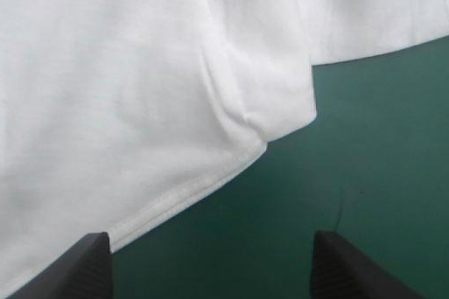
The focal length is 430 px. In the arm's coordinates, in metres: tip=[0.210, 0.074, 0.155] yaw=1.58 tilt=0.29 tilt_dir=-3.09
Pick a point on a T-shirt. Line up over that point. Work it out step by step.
T-shirt: at (101, 91)
Where the gripper would land: (208, 206)
Offset right in the image ≈ -0.048 m
Offset up in the image ≈ 0.051 m
Image right, in the arm's axes = (cos(yaw), sin(yaw)) = (cos(1.58), sin(1.58)) = (-0.009, 1.000)
Image up, in the arm's axes = (-sin(yaw), cos(yaw)) = (-1.000, -0.009)
Move = offset right · image right + offset up · image up = -0.048 · (-0.009, 1.000) + 0.051 · (-1.000, -0.009) = (-0.051, -0.048) m
Goal = tip + move = (0.210, 0.074) + (-0.051, -0.048) = (0.159, 0.026) m
Distance to move = √((-0.051)² + (-0.048)²) = 0.070 m
Lined up before moving (within 0.02 m)? 0.070 ≥ 0.02, so no
